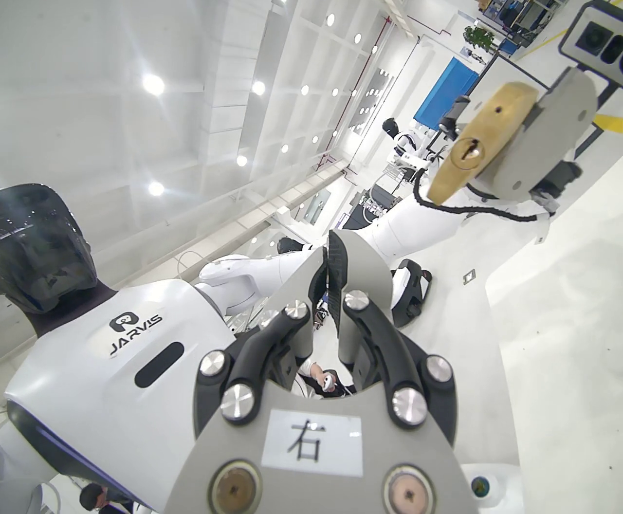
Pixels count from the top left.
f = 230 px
the surface at (231, 65) to the surface at (121, 246) dist: 3.25 m.
camera range to the surface at (98, 107): 2.32 m.
the surface at (305, 115) camera depth: 5.42 m.
the surface at (121, 246) depth (from camera): 3.45 m.
the surface at (430, 19) depth (from camera): 5.47 m.
depth reading for the surface at (336, 125): 6.90 m.
